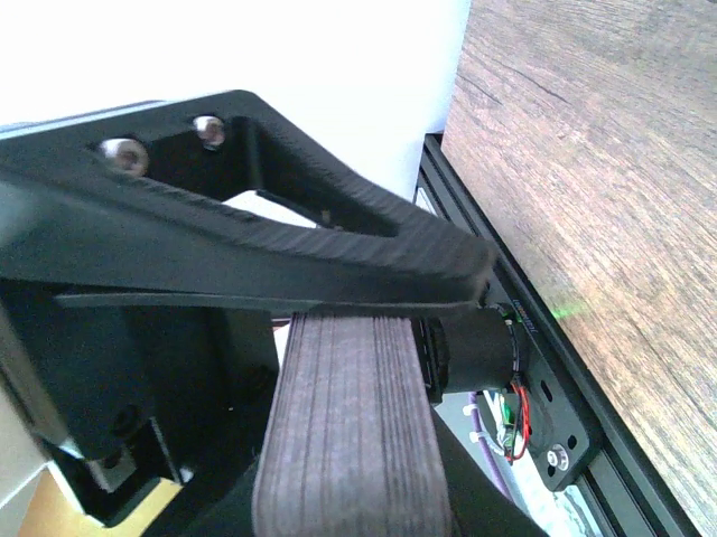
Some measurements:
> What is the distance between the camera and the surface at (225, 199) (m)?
0.100
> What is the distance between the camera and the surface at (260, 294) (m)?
0.067
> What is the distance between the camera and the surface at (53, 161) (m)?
0.066
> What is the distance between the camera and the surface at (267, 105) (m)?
0.103
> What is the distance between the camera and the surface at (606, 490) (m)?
0.248
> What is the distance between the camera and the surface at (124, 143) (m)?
0.079
